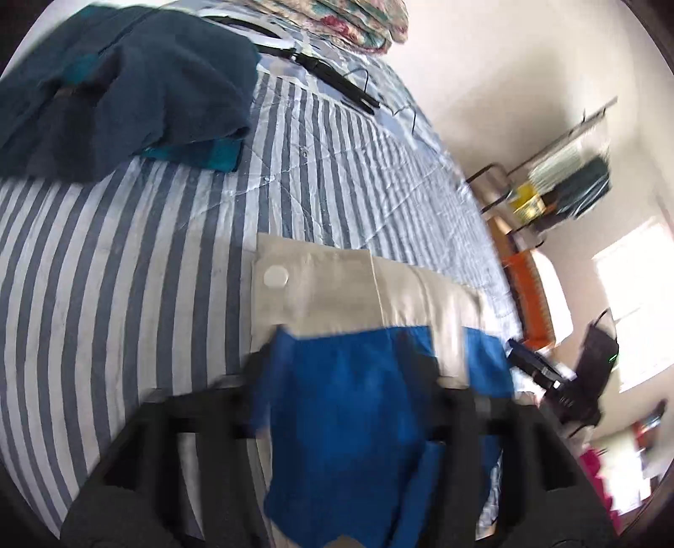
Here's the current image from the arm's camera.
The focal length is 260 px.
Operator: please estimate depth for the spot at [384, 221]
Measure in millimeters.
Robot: ~319 millimeters
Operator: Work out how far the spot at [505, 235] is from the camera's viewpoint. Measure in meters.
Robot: ~1.746 meters
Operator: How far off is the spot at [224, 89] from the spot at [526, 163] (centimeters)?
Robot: ~218.2 centimeters
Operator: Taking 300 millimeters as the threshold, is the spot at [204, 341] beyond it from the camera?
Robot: No
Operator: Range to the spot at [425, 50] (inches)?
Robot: ~42.4 inches
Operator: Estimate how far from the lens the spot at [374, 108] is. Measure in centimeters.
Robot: ~51.6 centimeters
